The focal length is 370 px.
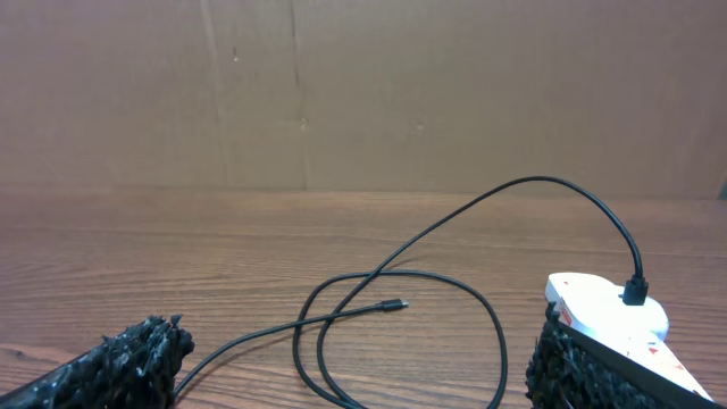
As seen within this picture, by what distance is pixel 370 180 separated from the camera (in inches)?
24.91

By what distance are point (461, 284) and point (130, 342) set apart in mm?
364

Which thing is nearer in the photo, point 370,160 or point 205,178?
point 370,160

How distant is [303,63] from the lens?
57.1cm

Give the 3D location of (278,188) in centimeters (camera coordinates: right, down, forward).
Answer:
(-14.6, -2.7, 66.2)

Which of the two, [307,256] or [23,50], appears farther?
[23,50]

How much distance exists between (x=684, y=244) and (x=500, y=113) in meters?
0.289

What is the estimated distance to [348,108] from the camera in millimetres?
591

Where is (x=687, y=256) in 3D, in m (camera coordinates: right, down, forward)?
(0.390, 0.063, 0.434)

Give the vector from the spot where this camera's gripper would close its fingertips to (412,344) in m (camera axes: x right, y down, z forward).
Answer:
(0.047, 0.092, 0.234)

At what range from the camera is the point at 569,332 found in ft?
0.272

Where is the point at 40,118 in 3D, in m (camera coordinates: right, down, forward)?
(-0.584, -0.154, 0.667)

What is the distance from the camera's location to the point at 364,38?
546 millimetres

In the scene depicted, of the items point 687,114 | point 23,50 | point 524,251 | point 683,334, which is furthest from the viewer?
point 23,50

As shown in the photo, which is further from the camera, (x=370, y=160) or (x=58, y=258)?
(x=370, y=160)

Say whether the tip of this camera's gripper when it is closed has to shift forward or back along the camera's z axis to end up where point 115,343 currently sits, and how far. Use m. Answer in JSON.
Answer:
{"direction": "back", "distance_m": 0.020}

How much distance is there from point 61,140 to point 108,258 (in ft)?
1.184

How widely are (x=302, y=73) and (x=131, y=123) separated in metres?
0.330

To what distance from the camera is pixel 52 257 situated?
1.576 ft

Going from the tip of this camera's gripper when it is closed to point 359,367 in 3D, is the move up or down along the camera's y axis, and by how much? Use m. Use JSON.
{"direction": "down", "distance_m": 0.103}

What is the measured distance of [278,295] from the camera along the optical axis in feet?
1.298

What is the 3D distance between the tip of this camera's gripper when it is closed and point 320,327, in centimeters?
27.2

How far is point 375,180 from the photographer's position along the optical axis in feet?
2.073

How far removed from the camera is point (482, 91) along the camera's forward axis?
1.818 ft

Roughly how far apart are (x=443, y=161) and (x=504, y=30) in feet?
0.684

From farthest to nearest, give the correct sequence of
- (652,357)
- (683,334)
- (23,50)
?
(23,50)
(683,334)
(652,357)

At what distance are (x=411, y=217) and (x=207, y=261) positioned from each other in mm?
285
